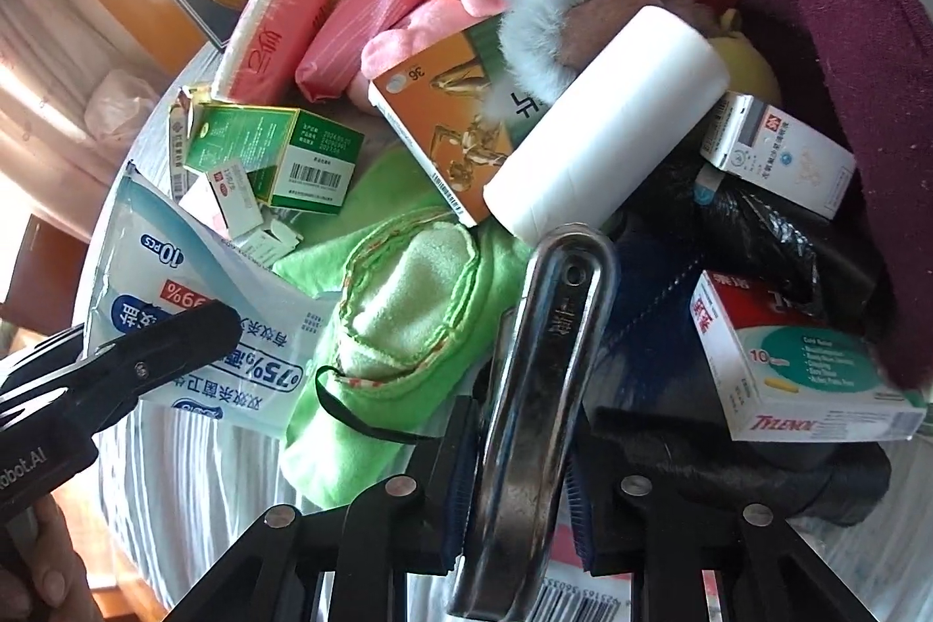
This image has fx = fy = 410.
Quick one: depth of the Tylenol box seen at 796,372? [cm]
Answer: roughly 10.9 cm
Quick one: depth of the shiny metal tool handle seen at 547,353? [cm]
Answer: roughly 9.1 cm
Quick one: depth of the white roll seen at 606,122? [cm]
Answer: roughly 12.7 cm
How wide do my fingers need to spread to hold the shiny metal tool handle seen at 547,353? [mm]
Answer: roughly 21 mm
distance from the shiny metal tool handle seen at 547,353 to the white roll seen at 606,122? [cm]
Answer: roughly 8.5 cm
